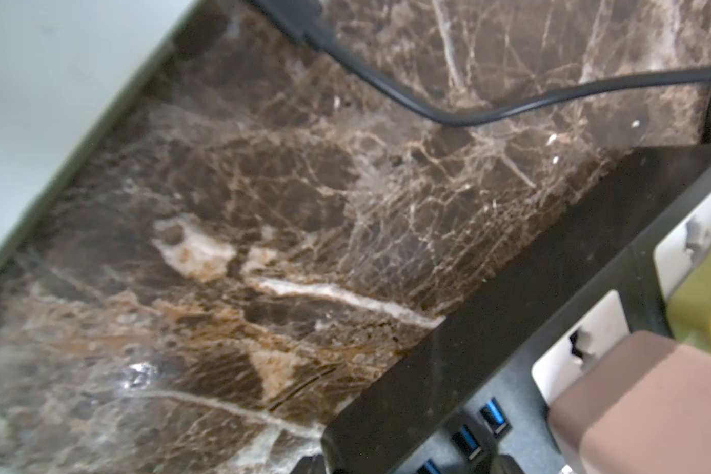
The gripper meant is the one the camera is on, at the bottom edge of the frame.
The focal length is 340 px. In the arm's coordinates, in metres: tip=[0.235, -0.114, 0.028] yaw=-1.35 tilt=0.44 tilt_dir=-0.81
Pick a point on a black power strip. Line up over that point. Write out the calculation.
Black power strip: at (454, 406)
Going straight down, the gripper lands at: (403, 473)
Gap right in the image ≈ 0.011 m
Gap up in the image ≈ 0.021 m
Image right, in the arm's axes = (cos(yaw), sin(yaw)) = (cos(-1.35), sin(-1.35)) = (0.219, -0.976)
Image up, in the arm's axes = (-sin(yaw), cos(yaw)) = (0.976, 0.219)
Move = gap right * image right + gap up * image up = 0.011 * (0.219, -0.976) + 0.021 * (0.976, 0.219) = (0.023, -0.006) m
Target = tip + move = (0.235, -0.114) + (0.023, -0.006) = (0.258, -0.120) m
Length of the move = sqrt(0.023^2 + (-0.006)^2) = 0.024 m
Lined up to begin with (within 0.02 m)? 0.024 >= 0.02, so no
